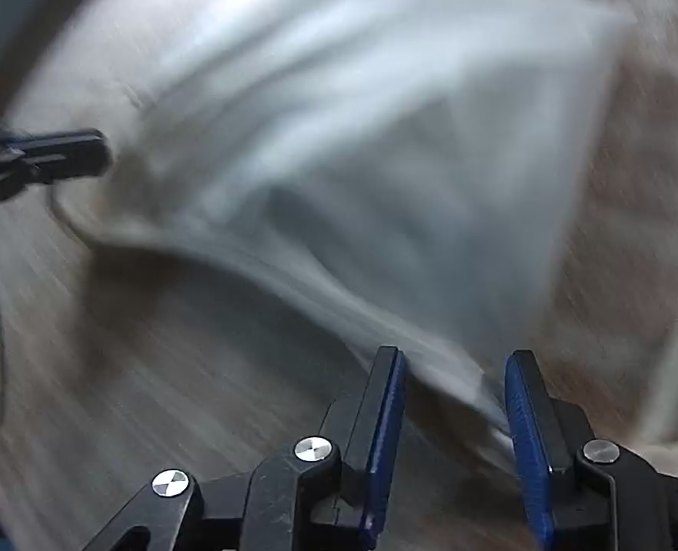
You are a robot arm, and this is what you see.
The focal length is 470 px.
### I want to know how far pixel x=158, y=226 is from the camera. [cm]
21.2 cm.

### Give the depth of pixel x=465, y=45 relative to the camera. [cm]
15.6 cm.

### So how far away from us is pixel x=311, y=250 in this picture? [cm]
16.7 cm.

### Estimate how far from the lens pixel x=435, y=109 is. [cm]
14.8 cm.

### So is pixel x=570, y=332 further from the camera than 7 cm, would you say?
Yes.

